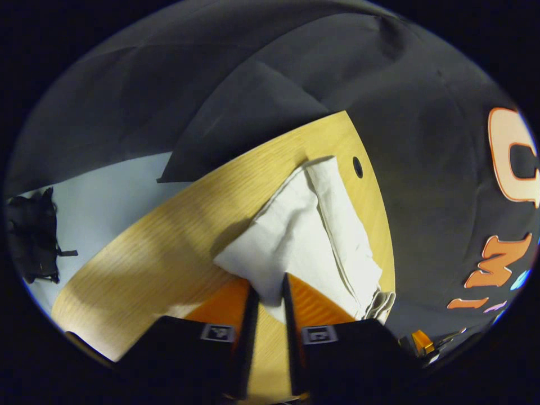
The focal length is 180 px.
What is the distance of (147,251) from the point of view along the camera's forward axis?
92mm

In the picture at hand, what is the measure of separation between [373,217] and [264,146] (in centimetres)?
37.8

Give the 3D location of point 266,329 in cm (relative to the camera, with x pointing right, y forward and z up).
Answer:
(-0.5, 14.5, -15.1)

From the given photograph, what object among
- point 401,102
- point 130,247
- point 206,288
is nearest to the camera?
point 130,247

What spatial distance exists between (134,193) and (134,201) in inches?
1.65

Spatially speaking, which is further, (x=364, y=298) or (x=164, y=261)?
(x=364, y=298)

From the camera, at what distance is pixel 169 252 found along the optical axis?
10.1 centimetres

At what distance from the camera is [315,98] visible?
1.297 ft

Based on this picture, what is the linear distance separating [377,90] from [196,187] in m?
0.507

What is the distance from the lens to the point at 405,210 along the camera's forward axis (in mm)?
498

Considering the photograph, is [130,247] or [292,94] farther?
[292,94]

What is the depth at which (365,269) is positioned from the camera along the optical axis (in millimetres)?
301

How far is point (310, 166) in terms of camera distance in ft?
0.642

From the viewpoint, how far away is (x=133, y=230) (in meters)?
0.087

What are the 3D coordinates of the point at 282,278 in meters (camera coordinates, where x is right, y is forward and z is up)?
(0.010, 0.128, -0.067)

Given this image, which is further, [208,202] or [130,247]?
[208,202]

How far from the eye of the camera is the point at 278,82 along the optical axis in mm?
334

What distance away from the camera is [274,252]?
14.3cm

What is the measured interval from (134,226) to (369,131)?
0.569 metres

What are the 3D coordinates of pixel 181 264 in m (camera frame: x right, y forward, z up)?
(-0.060, 0.106, -0.047)

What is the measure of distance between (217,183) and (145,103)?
0.443 metres

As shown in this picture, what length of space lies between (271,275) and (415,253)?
29.81 inches

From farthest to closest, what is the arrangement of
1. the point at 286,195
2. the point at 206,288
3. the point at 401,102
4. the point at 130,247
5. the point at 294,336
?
1. the point at 401,102
2. the point at 286,195
3. the point at 206,288
4. the point at 130,247
5. the point at 294,336
